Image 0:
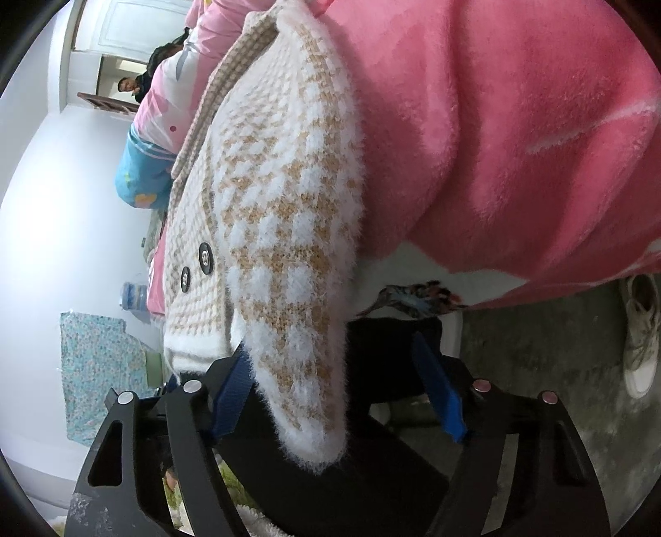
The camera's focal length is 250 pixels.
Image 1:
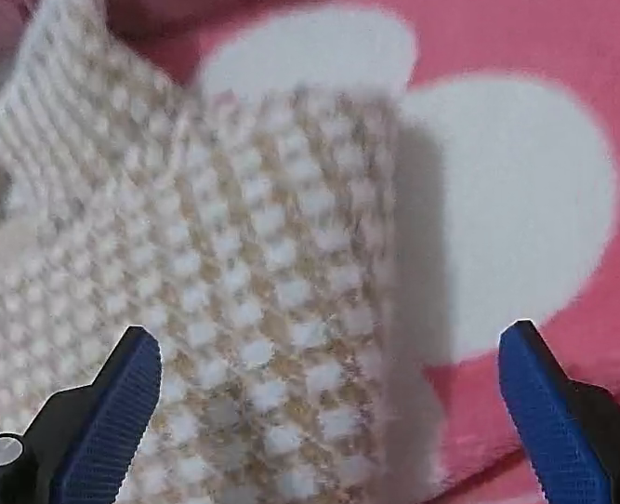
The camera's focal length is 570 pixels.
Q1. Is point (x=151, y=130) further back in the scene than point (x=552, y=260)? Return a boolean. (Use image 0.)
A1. true

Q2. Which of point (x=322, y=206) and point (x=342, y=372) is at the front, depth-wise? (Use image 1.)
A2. point (x=342, y=372)

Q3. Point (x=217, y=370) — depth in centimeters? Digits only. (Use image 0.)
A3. 8.6

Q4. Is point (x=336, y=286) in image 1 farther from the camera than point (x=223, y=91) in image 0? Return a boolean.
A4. false

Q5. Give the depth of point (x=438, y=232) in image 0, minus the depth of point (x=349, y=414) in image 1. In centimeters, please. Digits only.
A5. -2.3

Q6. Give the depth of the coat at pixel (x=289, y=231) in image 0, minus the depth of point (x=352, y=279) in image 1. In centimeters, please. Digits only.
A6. -7.7

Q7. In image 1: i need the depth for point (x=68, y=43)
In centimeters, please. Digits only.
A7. 24.4

